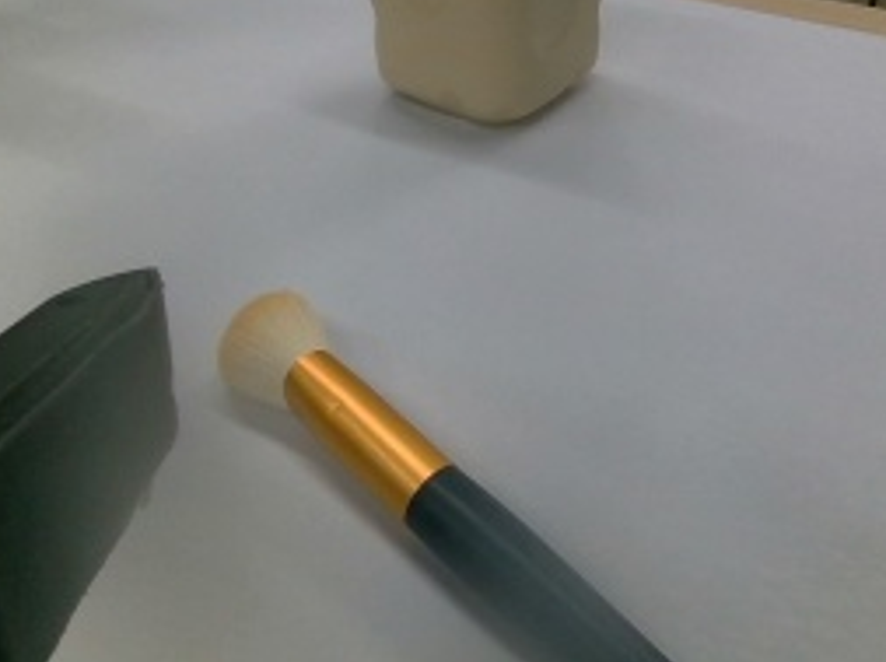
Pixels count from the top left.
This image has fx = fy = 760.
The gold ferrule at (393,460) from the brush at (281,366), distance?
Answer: 1.5 in or so.
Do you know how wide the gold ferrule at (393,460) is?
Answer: I'd estimate 0.6 in.
